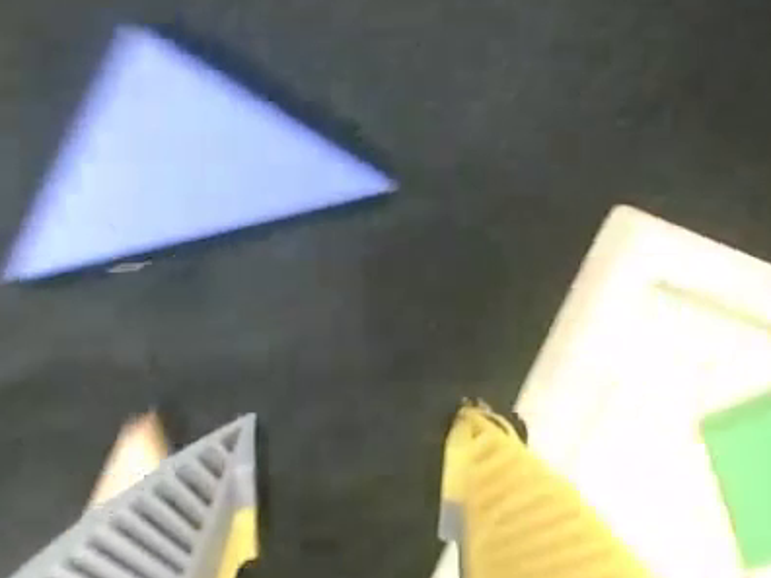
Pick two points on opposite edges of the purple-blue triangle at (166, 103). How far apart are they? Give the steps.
Real span ≈ 3.1 cm
Edge pixels: (149, 31), (200, 237)
Apparent span = sqrt((200 - 149)^2 + (237 - 31)^2) = 212 px
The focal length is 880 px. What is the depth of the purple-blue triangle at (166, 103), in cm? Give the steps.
Distance from the camera = focal length * real span / apparent span = 880 * 3.1 / 212 = 12.9 cm
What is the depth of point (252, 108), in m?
0.133
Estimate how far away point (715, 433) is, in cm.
16.1
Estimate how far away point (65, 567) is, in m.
0.096
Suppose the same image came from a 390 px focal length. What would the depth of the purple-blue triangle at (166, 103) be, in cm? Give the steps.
Distance from the camera = focal length * real span / apparent span = 390 * 3.1 / 212 = 5.7 cm
